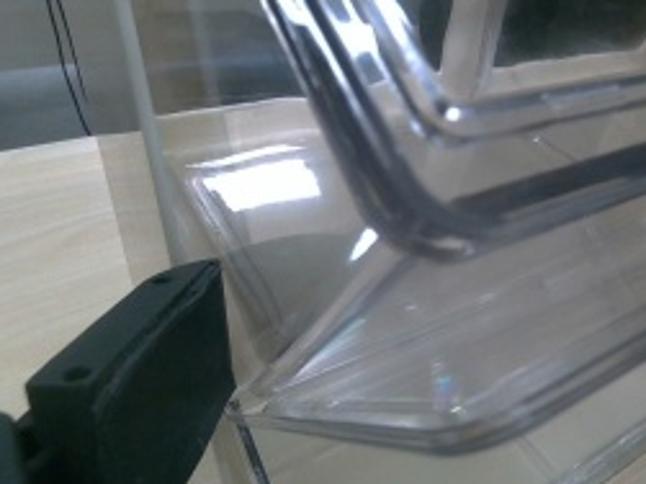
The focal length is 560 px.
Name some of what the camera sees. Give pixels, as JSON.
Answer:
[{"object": "drawer", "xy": [575, 330]}]

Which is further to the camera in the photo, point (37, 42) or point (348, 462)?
point (37, 42)

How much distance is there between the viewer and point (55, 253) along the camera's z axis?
0.328m

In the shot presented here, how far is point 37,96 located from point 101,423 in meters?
1.512

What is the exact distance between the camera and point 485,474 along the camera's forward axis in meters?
0.231

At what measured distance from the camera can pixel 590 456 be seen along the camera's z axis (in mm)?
238

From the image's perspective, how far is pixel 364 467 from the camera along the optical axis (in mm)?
234

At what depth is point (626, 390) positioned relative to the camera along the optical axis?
10.50 inches

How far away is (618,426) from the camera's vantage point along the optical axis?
0.821 feet

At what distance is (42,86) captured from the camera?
139.5cm

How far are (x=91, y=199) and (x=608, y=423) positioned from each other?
0.324m

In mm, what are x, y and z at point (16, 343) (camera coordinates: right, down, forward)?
(-142, 48, 280)

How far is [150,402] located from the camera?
0.077 meters

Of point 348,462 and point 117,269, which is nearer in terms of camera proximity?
point 348,462

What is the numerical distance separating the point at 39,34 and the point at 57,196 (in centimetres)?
114.6

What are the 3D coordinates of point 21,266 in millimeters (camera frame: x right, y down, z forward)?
(-159, 13, 320)

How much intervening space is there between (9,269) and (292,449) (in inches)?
7.29
